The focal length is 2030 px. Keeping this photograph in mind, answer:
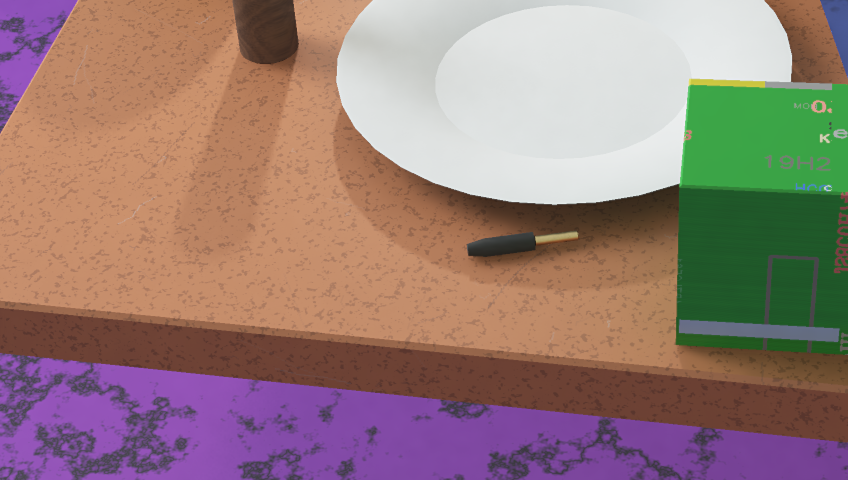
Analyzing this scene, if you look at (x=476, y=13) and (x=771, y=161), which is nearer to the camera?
(x=771, y=161)

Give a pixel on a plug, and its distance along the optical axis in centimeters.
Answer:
[516, 243], 80.0 centimeters

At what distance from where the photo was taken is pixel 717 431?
69.35 inches

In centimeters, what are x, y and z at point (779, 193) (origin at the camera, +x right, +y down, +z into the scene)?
(12.3, -1.6, 70.3)

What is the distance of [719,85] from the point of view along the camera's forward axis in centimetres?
75.0

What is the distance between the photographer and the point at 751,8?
89.6 centimetres

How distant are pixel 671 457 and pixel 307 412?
0.325 meters

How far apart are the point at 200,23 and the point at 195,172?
0.110m

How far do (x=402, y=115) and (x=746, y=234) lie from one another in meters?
0.194

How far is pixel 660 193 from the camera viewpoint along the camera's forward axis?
82.7 centimetres

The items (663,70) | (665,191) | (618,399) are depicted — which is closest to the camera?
(618,399)

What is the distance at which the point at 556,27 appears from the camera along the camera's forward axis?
91.2 centimetres

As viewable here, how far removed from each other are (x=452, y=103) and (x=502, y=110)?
2.2 cm

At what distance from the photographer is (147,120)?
2.907ft

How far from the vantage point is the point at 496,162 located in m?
0.833

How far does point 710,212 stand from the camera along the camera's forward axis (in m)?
0.714

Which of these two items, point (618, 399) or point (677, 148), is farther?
point (677, 148)

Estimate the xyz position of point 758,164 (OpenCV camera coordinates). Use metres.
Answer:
(0.118, -0.027, 0.714)
